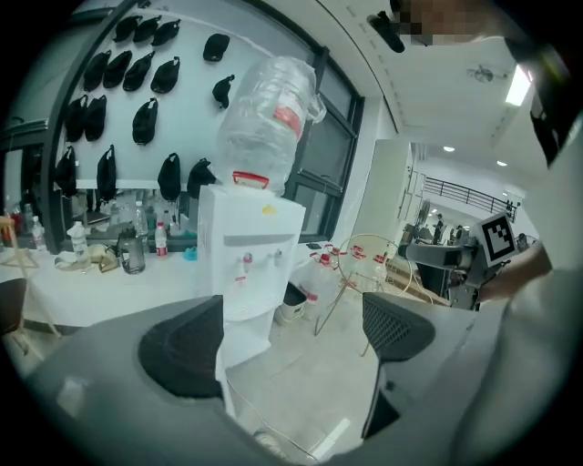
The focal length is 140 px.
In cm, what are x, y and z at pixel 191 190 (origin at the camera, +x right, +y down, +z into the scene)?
(-63.0, -24.2, 72.5)

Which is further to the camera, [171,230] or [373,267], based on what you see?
[373,267]

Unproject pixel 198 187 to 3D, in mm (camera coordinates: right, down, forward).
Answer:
(-584, -262, 728)

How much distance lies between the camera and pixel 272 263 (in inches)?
19.40

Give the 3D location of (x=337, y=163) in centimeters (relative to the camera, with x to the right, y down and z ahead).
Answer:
(54.1, -81.7, 155.7)

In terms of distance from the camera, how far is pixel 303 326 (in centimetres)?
90.0

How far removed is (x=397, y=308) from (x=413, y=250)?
0.519 ft

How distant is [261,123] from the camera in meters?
0.31

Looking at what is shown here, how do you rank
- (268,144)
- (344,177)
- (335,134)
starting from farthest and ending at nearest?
(344,177) → (335,134) → (268,144)

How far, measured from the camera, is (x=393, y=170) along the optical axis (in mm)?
1294

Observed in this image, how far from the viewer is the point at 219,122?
69.4 cm

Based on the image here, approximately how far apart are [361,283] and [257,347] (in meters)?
1.13

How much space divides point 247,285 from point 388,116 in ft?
9.42

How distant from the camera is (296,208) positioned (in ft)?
1.44

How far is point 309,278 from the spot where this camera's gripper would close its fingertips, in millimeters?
903

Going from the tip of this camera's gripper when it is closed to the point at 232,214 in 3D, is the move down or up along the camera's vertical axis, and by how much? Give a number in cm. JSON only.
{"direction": "up", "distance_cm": 8.9}

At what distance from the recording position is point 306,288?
95.6 cm

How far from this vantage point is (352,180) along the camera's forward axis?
1.67m

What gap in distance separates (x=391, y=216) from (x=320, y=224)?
0.94m

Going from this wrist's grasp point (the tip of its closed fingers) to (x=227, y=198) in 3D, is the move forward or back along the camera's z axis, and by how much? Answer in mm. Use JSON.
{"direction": "forward", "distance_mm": 174}

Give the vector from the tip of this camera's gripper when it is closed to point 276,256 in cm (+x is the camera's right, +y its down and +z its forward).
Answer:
(-6.2, 3.2, 32.4)

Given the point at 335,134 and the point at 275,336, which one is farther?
the point at 335,134

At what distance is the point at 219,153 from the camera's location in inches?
13.75

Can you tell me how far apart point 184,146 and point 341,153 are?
1.62m

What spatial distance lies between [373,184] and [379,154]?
0.39m

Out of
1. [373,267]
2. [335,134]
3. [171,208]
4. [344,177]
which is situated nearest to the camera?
[171,208]

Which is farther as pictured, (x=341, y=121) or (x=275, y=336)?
(x=341, y=121)
